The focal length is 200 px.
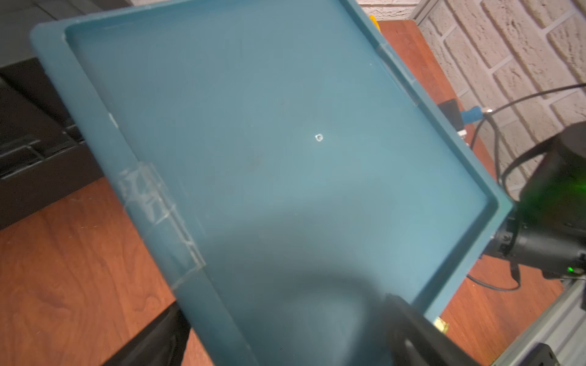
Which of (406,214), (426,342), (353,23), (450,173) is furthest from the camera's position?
(353,23)

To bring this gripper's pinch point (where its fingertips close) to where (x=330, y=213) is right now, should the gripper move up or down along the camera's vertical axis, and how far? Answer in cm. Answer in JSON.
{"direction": "up", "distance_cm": 3.6}

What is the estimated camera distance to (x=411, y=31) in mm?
554

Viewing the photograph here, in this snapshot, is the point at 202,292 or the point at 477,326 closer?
the point at 202,292

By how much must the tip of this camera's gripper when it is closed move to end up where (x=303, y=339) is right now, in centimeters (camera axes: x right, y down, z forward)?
(0.6, 0.9, -1.1)

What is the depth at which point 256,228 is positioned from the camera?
0.306 ft

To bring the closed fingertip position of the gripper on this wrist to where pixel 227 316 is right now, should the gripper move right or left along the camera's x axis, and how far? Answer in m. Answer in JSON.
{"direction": "left", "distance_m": 0.023}

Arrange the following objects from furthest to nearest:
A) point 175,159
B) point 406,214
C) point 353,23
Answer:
point 353,23 → point 406,214 → point 175,159

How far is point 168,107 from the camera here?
10.1cm

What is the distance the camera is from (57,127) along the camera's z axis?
179 millimetres

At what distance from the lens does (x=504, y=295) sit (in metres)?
0.393

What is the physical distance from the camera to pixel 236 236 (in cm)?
8.9

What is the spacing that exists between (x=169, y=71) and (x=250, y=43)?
51 millimetres

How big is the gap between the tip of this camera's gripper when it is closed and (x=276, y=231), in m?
0.031

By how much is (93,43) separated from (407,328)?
0.610 feet

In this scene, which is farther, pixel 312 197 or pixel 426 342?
pixel 312 197

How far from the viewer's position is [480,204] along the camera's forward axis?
140 millimetres

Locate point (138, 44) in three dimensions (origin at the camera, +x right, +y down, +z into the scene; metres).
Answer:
(-0.078, -0.068, 0.106)

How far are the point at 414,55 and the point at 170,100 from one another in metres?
0.626

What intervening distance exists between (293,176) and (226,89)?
0.059m

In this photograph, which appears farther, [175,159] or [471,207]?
[471,207]

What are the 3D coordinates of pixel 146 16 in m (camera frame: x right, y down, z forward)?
(-0.078, -0.086, 0.111)

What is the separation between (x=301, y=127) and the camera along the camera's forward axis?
0.119 meters

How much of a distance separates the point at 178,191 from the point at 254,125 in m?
0.049

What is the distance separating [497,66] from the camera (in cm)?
46.5

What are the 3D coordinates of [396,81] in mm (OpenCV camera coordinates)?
(82, -74, 157)

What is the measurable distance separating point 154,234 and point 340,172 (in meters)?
0.092
